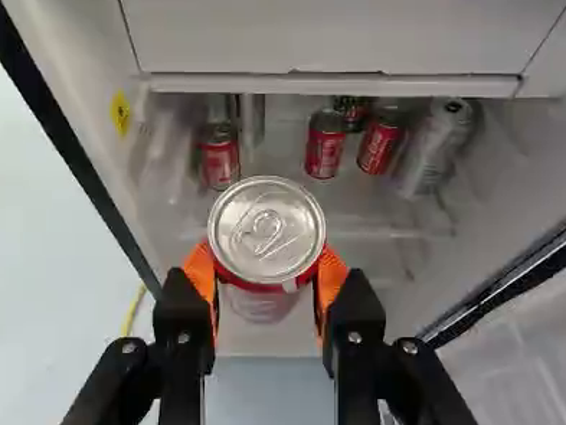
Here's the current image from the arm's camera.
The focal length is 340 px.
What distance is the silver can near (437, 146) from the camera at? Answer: 17.9 inches from the camera.
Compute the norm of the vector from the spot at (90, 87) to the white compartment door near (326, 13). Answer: roughly 6.8 inches
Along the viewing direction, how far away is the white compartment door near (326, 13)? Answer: Around 9.5 inches.
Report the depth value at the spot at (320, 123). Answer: Roughly 20.5 inches.
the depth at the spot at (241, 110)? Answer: Its depth is about 21.0 inches.
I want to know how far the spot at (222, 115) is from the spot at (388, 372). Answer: Looks like 18.3 inches.
